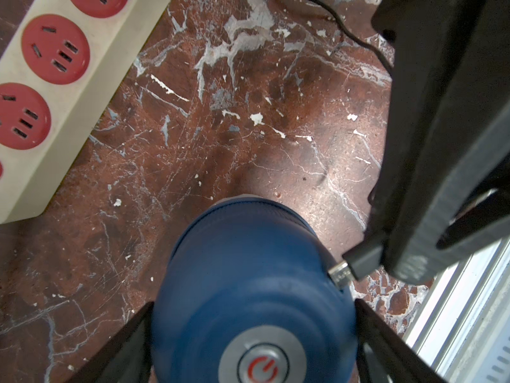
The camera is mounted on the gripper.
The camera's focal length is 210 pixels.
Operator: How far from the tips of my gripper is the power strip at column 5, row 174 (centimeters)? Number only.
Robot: 16.8
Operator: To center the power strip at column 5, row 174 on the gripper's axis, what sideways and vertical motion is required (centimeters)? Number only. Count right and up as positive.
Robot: (-15.3, 3.6)
